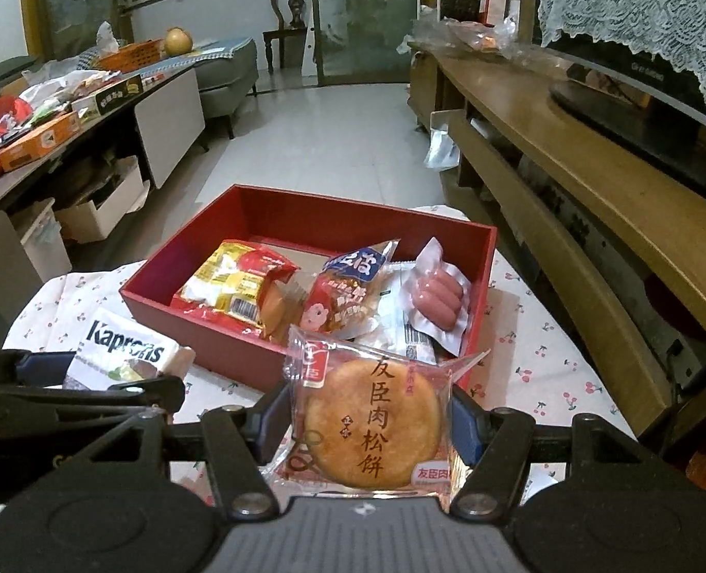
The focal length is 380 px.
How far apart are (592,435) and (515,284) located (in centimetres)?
33.1

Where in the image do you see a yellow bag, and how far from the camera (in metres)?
(237, 289), 0.284 metres

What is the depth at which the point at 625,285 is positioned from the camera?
1.013ft

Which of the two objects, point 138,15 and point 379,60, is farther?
point 138,15

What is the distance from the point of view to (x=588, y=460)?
0.059 meters

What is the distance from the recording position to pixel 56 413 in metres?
0.086

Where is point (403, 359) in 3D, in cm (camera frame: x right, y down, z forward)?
(1.7, 2.5, 12.9)

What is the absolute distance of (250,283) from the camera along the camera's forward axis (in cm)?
28.6

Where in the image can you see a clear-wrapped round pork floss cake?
(371, 423)

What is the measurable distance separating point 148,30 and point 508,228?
13.080 ft

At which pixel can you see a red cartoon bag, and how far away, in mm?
(345,294), 314 mm

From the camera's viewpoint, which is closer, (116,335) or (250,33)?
(116,335)

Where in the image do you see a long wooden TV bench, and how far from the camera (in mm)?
(592, 191), 287 mm

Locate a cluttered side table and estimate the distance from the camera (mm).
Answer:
(170, 126), 1080 mm

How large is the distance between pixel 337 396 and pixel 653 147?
52.1 cm

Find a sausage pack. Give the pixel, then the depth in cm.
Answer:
(438, 299), 31.3 cm

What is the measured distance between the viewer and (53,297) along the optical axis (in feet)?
1.212

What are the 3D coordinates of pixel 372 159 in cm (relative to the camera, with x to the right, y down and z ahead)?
(6.9, -45.2, 131.4)

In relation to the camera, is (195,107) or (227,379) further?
(195,107)

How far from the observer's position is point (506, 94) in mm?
563

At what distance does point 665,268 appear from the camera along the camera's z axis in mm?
212

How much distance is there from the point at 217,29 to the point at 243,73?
2.192m

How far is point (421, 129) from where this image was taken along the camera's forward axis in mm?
1551
